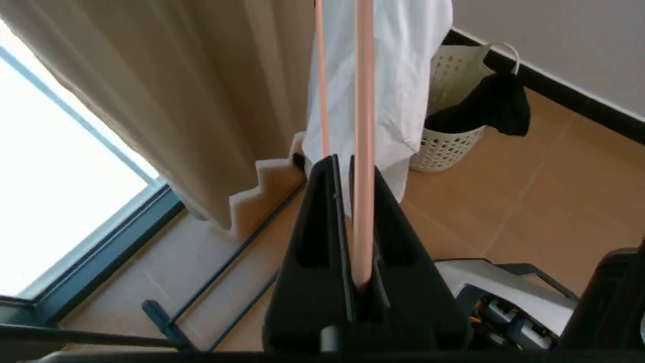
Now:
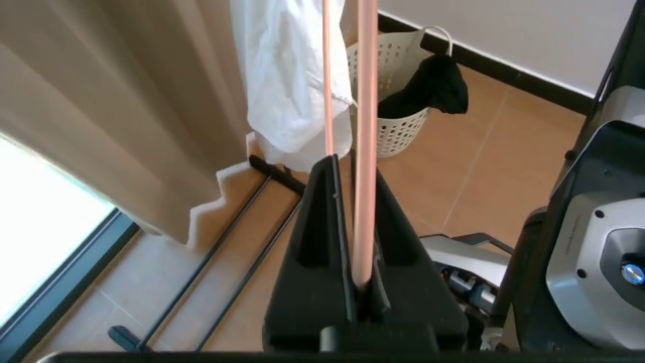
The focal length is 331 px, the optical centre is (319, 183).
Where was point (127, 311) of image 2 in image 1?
[161, 287]
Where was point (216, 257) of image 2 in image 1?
[250, 248]
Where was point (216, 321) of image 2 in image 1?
[243, 310]
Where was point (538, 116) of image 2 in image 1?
[605, 148]
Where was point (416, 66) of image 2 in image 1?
[476, 82]
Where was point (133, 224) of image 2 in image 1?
[179, 204]
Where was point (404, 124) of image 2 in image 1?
[457, 140]
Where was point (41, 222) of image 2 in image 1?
[97, 191]
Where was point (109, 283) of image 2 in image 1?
[148, 258]
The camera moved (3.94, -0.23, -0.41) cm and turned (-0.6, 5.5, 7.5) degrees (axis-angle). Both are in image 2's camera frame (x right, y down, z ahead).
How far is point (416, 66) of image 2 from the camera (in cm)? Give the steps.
Same point in image 1: (476, 82)
Lens distortion: small
Corrected for the turn = (476, 82) rotated by (0.6, -5.5, -7.5) degrees = (425, 65)
Disparity in x = 425 - 416 = 9 px, too small to triangulate
Depth ≈ 132.2 cm
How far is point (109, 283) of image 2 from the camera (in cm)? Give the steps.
Same point in image 1: (148, 258)
Lens distortion: small
Corrected for the turn = (148, 258) rotated by (0.6, -5.5, -7.5) degrees = (118, 283)
Disparity in x = 118 - 109 = 9 px, too small to triangulate
Depth ≈ 117.8 cm
